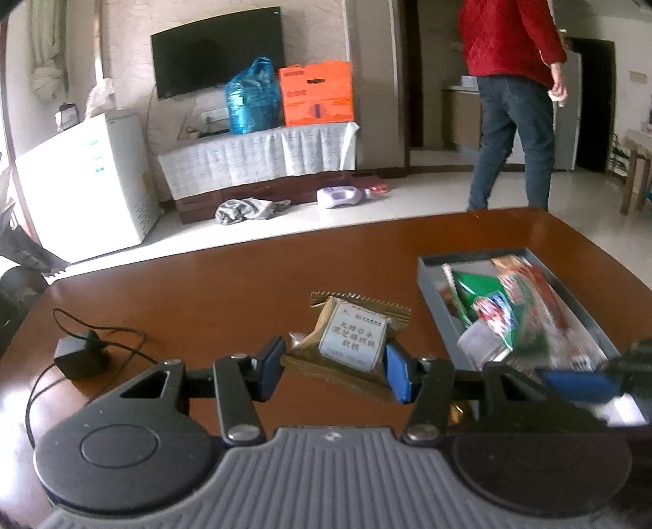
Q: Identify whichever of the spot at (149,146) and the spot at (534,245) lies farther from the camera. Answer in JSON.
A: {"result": "spot at (149,146)"}
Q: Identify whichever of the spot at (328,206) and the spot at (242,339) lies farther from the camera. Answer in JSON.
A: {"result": "spot at (328,206)"}
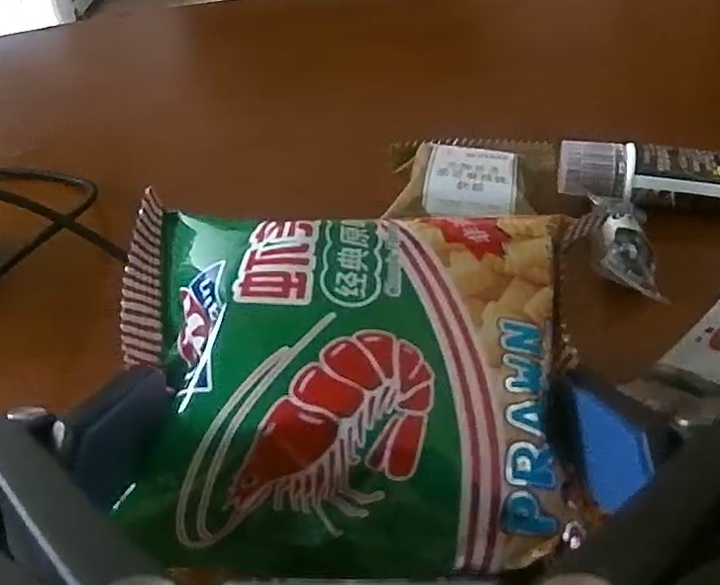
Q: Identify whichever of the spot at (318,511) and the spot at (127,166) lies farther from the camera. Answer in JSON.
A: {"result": "spot at (127,166)"}
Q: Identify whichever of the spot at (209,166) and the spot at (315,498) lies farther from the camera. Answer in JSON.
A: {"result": "spot at (209,166)"}
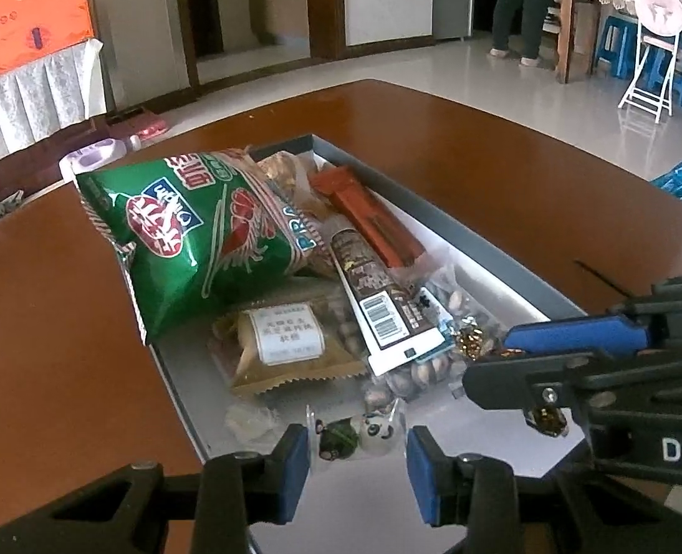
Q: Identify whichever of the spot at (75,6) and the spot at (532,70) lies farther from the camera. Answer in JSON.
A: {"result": "spot at (532,70)"}
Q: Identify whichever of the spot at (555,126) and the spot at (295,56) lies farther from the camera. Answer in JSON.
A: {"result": "spot at (295,56)"}
